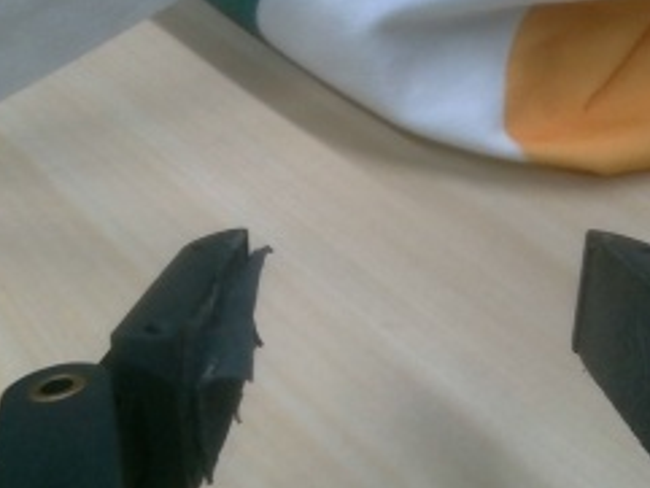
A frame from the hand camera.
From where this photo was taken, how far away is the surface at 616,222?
16.9 cm.
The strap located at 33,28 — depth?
15.6 cm.
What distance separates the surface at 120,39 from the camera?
21.9 cm.
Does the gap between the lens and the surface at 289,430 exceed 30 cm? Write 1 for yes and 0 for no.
0
